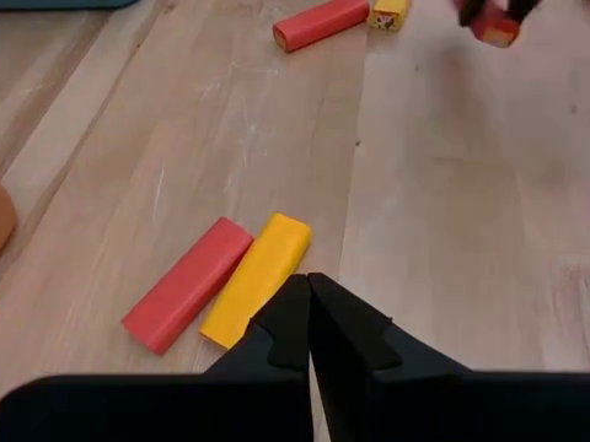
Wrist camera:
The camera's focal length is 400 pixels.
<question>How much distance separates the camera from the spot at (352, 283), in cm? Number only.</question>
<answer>21</answer>
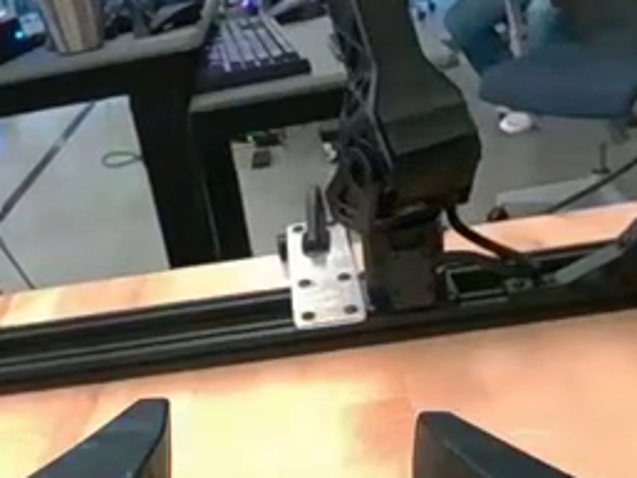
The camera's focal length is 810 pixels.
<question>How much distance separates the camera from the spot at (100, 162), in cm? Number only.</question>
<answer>390</answer>
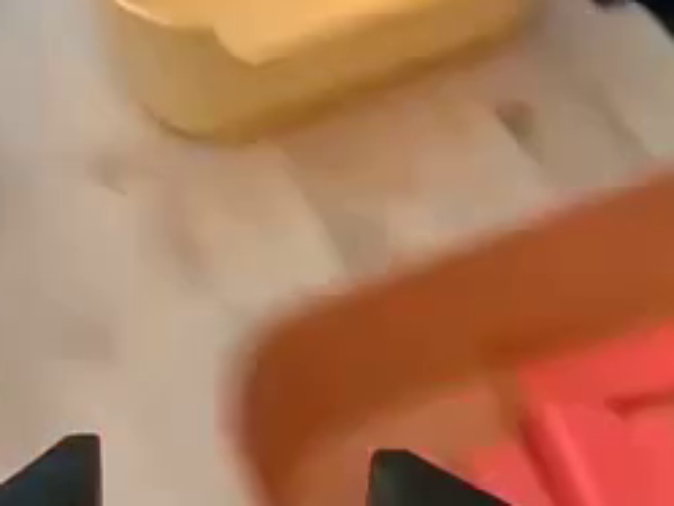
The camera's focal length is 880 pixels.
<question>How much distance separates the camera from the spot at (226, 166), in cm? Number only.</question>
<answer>37</answer>
